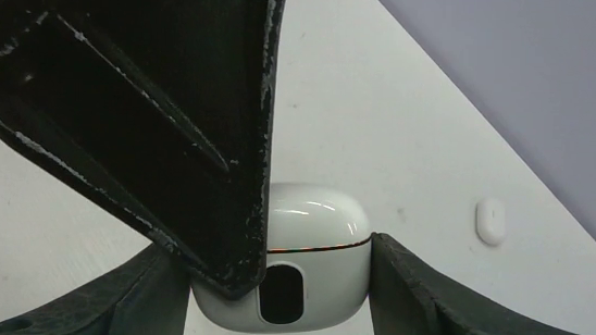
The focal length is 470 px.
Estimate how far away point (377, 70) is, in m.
0.71
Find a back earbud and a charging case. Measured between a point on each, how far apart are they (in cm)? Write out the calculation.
Back earbud: pixel (489, 222), depth ≈ 61.6 cm
Charging case: pixel (309, 261), depth ≈ 12.8 cm
Offset in the image plane ≈ 26.0 cm
Depth offset = 61.6 - 12.8 = 48.8 cm
Total distance = sqrt(offset in the image plane^2 + depth offset^2) = sqrt(26.0^2 + 48.8^2) = 55.3 cm
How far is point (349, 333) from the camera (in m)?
0.49
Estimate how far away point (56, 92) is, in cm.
9.7
